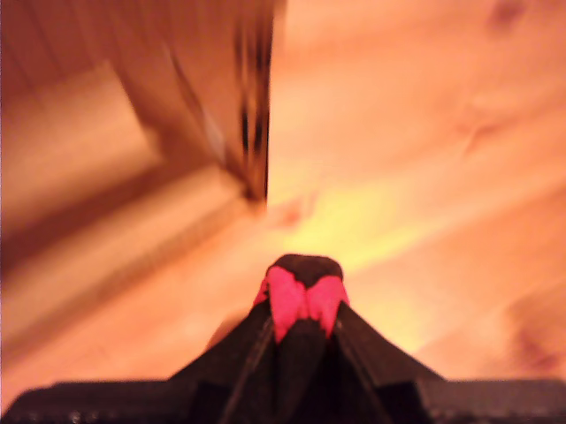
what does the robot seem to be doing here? unclear, maybe moving over a wooden surface
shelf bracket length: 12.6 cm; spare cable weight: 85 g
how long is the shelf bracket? 12.6 cm
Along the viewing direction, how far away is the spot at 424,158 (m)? 0.241
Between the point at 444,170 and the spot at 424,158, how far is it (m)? 0.014
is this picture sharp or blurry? it's quite blurry, especially in the background.
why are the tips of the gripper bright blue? they aren't blue, the bright parts near the tips are pinkish red.
